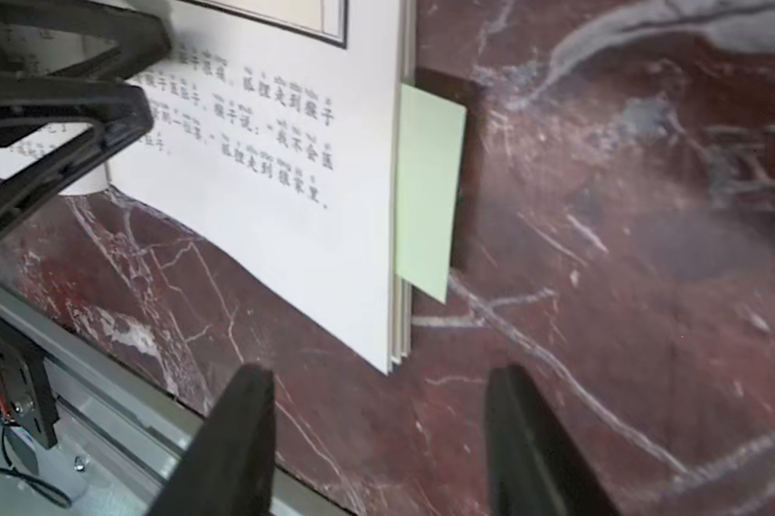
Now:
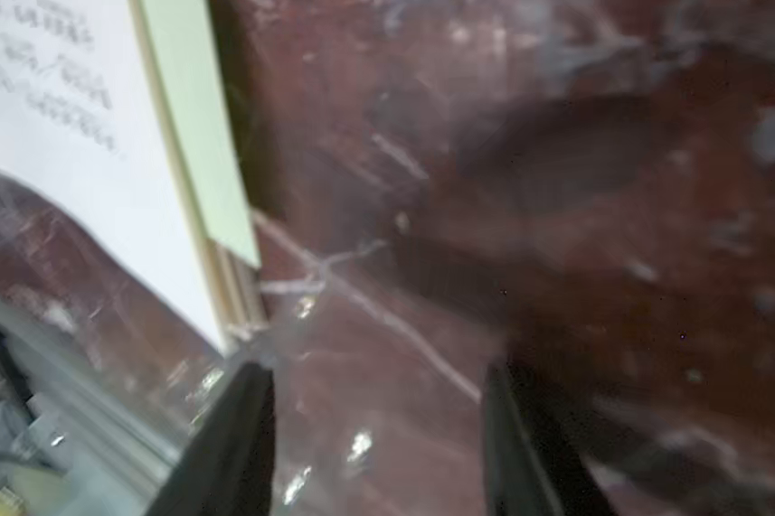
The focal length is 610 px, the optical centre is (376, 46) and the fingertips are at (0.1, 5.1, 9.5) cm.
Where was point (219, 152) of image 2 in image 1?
[439, 213]
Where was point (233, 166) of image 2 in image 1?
[449, 225]
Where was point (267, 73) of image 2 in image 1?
[486, 163]
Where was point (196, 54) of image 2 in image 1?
[445, 145]
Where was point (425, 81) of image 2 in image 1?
[622, 185]
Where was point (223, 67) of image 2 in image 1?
[462, 155]
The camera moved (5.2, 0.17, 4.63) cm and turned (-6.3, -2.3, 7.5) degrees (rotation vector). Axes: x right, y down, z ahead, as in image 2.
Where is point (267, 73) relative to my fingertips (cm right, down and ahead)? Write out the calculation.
Same point in image 1: (486, 163)
Lens distortion: small
Corrected for the turn = (486, 163) rotated by (6.3, 2.3, -7.5) degrees = (520, 79)
Shift in x = 520 - 267 = 253 px
Pixels from centre = 520 - 376 = 144 px
Depth = (focal length · move right - pixels from centre · move ahead) / shift = (610 · 5.2 - 144 · 4.63) / 253 = (3172 - 666.72) / 253 = 2505.28 / 253 = 9.9 cm
Right of the camera = (x - centre x) · depth / focal length = (267 - 376) · 9.9 / 610 = -1.8 cm
Down from the camera = (y - centre y) · depth / focal length = (73 - 46) · 9.9 / 610 = 0.4 cm
Offset = (right, down, depth) - fingertips = (-1.8, 0.4, 9.9) - (0.1, 5.1, 9.5) = (-1.9, -4.7, 0.4) cm
Is that point where the fingertips would close? no
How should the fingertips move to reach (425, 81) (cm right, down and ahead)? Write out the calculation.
Same point in image 1: (622, 185)
Lens distortion: small
Corrected for the turn = (622, 185) rotated by (6.3, 2.3, -7.5) degrees = (659, 83)
Shift in x = 659 - 425 = 234 px
Pixels from centre = 659 - 376 = 283 px
Depth = (focal length · move right - pixels from centre · move ahead) / shift = (610 · 5.2 - 283 · 4.63) / 234 = (3172 - 1310.29) / 234 = 1861.71 / 234 = 8.0 cm
Right of the camera = (x - centre x) · depth / focal length = (425 - 376) · 8.0 / 610 = 0.6 cm
Down from the camera = (y - centre y) · depth / focal length = (81 - 46) · 8.0 / 610 = 0.5 cm
Offset = (right, down, depth) - fingertips = (0.6, 0.5, 8.0) - (0.1, 5.1, 9.5) = (0.5, -4.6, -1.5) cm
Is that point where the fingertips would close? no
